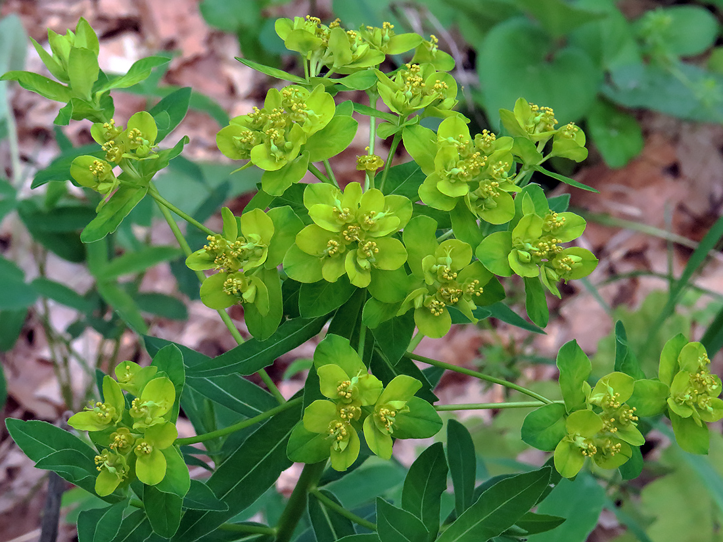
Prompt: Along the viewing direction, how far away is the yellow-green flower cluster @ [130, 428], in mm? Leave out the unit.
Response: 251

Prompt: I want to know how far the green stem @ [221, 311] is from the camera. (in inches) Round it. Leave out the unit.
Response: 11

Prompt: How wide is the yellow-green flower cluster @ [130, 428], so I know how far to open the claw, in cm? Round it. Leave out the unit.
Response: 3

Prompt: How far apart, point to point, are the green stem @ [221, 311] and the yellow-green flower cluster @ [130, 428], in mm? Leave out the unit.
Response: 43

